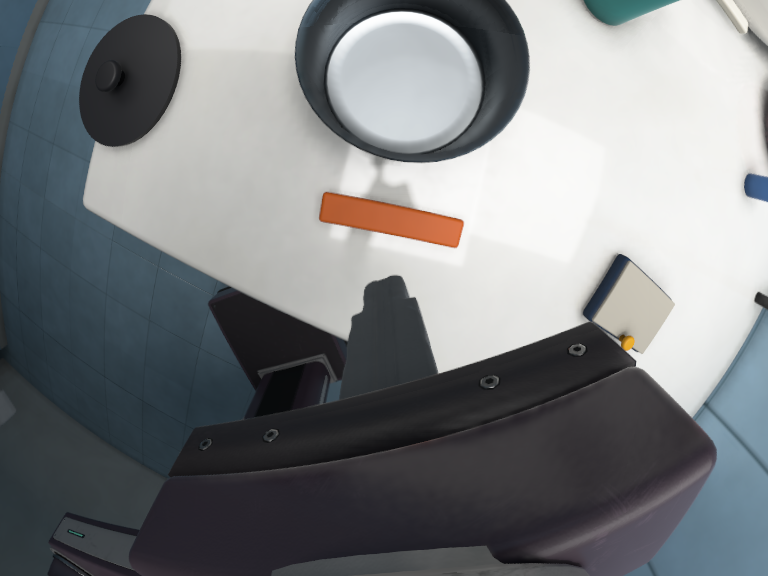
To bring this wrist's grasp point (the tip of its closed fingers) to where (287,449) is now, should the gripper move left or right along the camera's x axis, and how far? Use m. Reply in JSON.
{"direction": "left", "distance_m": 0.023}

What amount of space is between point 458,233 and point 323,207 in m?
0.132

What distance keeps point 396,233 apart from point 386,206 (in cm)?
2.8

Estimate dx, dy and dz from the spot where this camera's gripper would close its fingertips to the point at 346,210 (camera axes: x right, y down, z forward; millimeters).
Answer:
(-38, -79, 126)

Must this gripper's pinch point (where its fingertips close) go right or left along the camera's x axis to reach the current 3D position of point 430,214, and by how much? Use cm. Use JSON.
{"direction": "right", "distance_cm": 4.2}

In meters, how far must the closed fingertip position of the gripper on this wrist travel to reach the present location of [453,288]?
0.180

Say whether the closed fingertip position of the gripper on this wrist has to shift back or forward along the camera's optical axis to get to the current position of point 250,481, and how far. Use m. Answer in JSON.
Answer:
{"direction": "back", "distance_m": 0.129}

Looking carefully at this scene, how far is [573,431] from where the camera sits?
45mm

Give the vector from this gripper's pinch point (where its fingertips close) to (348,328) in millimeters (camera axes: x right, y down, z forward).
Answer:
(-41, 39, 180)

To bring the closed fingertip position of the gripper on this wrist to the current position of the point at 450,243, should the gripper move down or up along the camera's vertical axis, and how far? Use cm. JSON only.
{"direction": "up", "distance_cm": 4.9}

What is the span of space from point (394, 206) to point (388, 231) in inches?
0.97

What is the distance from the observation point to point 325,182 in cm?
30.9

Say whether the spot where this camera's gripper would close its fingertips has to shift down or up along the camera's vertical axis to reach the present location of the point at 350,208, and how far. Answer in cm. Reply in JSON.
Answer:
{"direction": "up", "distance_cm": 8.0}

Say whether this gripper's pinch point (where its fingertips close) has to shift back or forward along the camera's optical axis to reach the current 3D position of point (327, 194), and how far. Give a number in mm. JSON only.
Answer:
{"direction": "forward", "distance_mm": 120}

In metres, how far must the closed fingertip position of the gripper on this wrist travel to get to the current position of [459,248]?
0.173

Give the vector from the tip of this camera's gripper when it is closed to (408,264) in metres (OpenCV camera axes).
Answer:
(0.022, -0.029, 0.155)

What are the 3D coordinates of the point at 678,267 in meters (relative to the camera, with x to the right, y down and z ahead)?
(0.412, -0.029, 0.345)

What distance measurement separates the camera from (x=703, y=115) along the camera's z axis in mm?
266

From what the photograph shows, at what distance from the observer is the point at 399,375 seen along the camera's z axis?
0.313 feet

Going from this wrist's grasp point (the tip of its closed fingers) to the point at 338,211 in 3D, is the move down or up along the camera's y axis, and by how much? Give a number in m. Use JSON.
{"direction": "up", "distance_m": 0.078}
